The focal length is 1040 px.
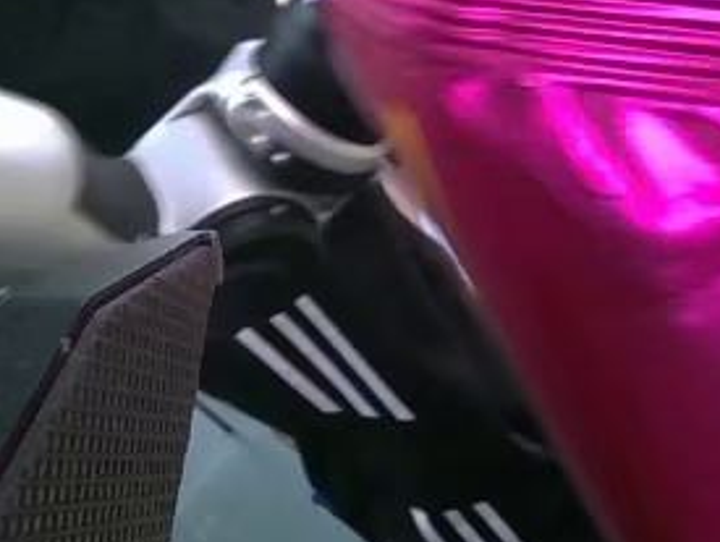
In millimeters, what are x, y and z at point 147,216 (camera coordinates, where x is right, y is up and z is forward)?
(-72, 19, 364)

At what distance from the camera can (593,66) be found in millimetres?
71

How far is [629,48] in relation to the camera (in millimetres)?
69

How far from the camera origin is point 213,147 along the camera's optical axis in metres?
0.392

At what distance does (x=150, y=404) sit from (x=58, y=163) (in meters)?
0.256

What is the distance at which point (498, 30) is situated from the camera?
0.238 feet

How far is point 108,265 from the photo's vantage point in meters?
0.093

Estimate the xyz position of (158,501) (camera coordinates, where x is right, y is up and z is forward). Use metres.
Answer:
(-0.017, -0.019, 0.093)

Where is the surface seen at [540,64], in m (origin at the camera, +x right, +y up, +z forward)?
(0.013, 0.015, 0.072)

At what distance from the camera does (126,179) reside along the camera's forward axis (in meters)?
0.361

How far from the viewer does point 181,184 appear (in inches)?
15.06

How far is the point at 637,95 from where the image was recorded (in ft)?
0.230

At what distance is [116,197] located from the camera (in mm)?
349
